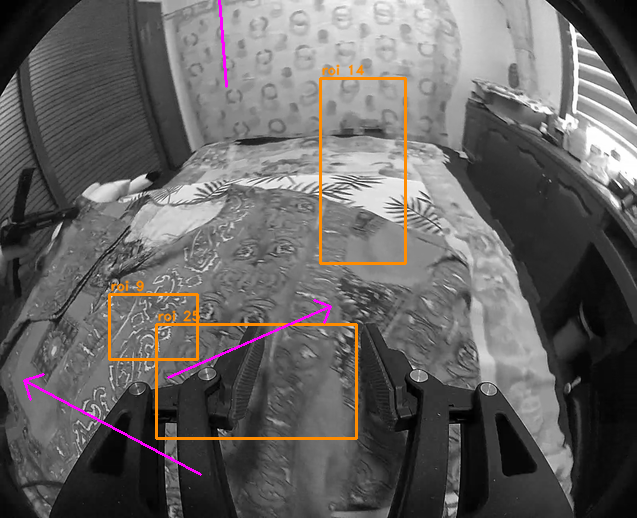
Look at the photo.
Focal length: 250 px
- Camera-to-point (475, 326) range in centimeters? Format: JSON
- {"result_cm": 40.6}
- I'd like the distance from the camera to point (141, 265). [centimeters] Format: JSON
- {"result_cm": 21.6}
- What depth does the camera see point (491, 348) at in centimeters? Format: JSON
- {"result_cm": 36.6}
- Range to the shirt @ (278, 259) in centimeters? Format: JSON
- {"result_cm": 20.1}
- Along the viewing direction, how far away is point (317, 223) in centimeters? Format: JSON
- {"result_cm": 23.3}
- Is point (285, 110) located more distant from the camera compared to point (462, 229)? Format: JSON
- {"result": true}
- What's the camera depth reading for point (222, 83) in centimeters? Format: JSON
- {"result_cm": 154.7}
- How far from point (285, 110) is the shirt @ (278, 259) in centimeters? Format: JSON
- {"result_cm": 195.5}
